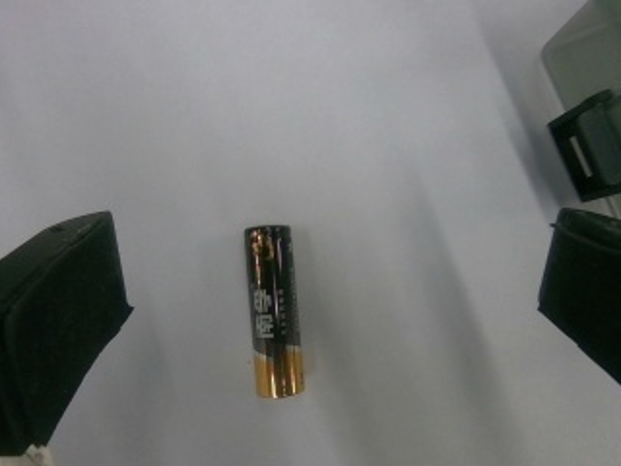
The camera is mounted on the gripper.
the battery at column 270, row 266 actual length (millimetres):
49
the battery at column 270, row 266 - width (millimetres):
13
